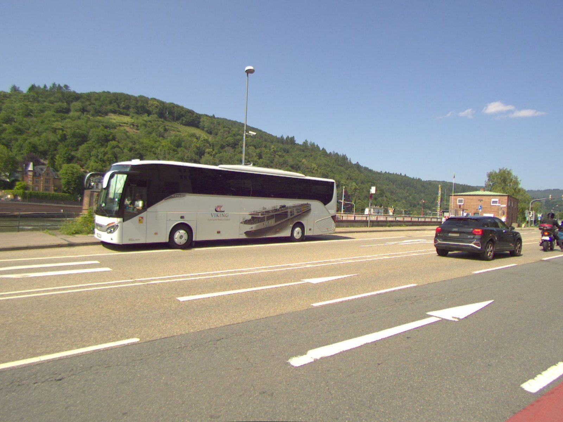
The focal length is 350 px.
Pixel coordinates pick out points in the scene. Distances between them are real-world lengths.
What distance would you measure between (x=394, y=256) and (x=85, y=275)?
9148 millimetres

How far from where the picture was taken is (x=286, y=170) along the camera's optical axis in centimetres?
1831

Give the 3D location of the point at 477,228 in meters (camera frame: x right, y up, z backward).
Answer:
(6.70, -0.56, -12.13)

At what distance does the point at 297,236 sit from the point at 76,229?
36.0ft

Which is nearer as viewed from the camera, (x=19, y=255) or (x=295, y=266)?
(x=295, y=266)

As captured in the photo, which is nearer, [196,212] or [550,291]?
[550,291]

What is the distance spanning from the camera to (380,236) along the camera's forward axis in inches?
869

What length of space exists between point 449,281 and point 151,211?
34.3 feet

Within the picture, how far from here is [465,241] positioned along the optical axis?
1222cm

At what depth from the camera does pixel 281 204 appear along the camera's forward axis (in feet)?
59.0

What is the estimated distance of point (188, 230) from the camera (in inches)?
569

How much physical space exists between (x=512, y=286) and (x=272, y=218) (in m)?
11.7

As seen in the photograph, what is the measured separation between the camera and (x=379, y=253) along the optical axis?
12.6 meters

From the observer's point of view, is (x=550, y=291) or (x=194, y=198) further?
(x=194, y=198)

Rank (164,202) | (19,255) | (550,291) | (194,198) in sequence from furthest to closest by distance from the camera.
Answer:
(194,198) → (164,202) → (19,255) → (550,291)

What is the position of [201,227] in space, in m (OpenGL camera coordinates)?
(-3.45, -0.70, -14.86)

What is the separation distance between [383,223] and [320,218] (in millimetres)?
17923

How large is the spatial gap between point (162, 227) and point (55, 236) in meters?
4.51

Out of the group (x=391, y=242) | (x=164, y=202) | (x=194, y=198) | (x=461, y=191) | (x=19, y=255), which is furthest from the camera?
(x=461, y=191)

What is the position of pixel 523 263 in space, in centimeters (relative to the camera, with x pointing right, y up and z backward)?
(732, -154, -1080)

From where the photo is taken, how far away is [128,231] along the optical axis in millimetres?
12732

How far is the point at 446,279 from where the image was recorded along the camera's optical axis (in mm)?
8030

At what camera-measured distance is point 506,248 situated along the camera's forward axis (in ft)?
45.5
